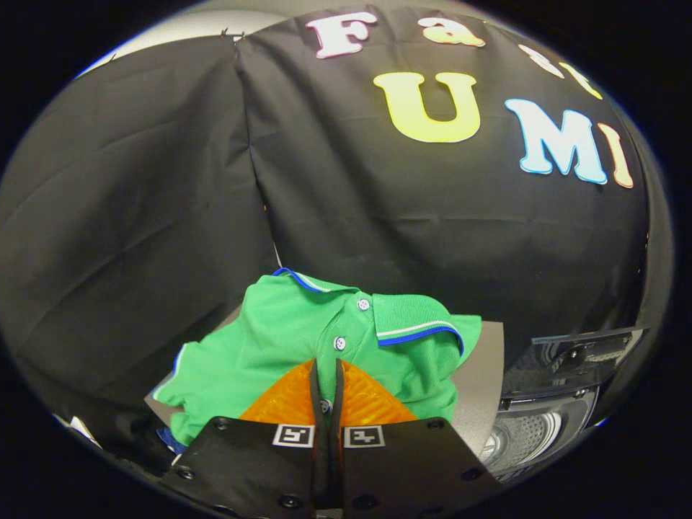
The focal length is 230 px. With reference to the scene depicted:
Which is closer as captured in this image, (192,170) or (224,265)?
(192,170)

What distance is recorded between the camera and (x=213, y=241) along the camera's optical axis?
0.609 meters

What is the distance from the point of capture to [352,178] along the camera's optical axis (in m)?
0.703

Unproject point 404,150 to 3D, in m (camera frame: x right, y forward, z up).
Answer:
(0.180, 0.617, 0.381)

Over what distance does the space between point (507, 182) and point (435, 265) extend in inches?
16.45

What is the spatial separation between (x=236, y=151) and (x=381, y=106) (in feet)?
1.609

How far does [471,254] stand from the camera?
0.695 m

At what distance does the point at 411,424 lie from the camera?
61mm

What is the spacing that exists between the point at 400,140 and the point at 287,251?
1.898 feet

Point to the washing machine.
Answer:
(533, 432)

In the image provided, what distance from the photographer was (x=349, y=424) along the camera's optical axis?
69 millimetres

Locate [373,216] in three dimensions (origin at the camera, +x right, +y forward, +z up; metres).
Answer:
(0.092, 0.752, 0.162)

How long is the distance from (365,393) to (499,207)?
2.408 feet

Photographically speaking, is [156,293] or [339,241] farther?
[339,241]

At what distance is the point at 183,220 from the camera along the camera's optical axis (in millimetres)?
522

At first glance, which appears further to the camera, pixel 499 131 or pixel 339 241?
pixel 339 241

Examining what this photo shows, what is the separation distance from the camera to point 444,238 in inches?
27.92

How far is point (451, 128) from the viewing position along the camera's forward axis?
53.6 cm
